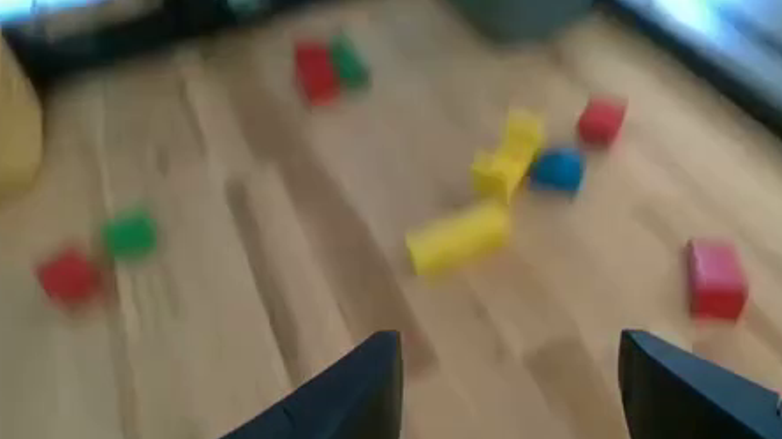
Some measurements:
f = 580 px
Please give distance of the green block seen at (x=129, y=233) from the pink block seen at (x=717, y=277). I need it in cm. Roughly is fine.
40 cm.
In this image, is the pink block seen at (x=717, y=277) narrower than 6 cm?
Yep.
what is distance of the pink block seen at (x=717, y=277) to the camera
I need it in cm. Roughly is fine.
36 cm.
